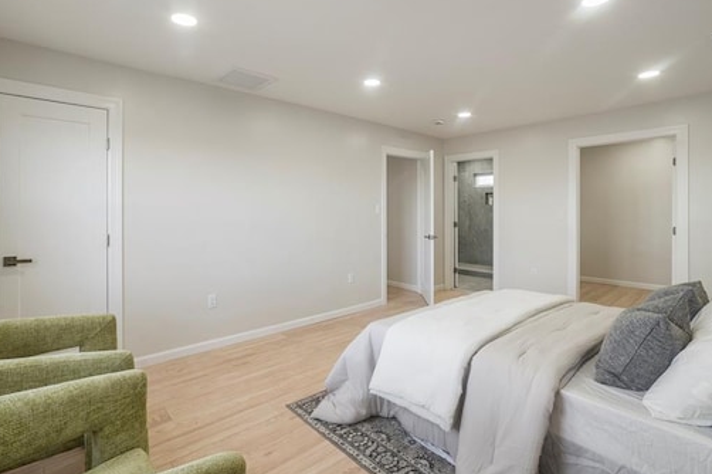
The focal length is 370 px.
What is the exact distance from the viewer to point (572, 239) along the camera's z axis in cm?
449

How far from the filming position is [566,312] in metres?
2.45

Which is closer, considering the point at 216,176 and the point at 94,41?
the point at 94,41

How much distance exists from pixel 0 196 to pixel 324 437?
8.62 feet

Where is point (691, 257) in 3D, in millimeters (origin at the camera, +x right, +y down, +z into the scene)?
(3338, 192, 3667)

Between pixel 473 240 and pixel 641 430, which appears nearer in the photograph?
pixel 641 430

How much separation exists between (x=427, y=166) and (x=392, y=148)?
0.73 metres

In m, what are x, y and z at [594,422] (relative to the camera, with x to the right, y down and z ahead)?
(0.95, 0.73, 1.52)

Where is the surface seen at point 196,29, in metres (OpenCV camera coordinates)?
(-1.01, -1.32, 2.25)

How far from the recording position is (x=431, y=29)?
7.36 feet

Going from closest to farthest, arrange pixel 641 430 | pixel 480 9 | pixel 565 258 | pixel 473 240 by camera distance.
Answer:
pixel 641 430
pixel 480 9
pixel 565 258
pixel 473 240

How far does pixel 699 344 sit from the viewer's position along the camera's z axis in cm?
148

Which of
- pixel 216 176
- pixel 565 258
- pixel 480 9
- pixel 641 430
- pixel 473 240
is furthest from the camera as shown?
pixel 473 240

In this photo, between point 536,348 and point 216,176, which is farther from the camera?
point 216,176

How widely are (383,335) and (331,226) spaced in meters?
2.31

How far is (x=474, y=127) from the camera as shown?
4949 millimetres

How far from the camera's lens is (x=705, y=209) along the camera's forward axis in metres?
3.57

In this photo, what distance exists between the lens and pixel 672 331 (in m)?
1.54

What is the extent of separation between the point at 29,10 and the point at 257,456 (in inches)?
111

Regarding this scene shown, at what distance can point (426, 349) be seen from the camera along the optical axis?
77.1 inches

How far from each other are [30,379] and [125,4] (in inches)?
75.4

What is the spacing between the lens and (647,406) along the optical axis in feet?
4.71

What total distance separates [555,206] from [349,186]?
8.54 feet
